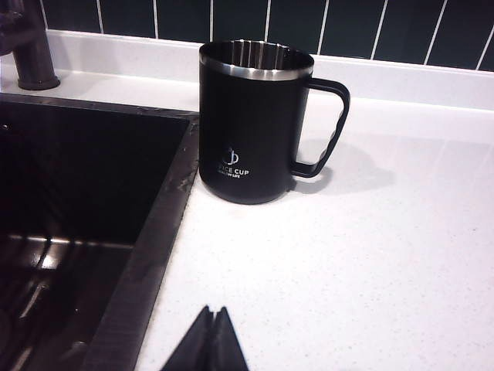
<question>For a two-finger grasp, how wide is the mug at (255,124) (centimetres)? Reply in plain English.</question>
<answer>The mug at (255,124) measures 11.0 centimeters across.</answer>
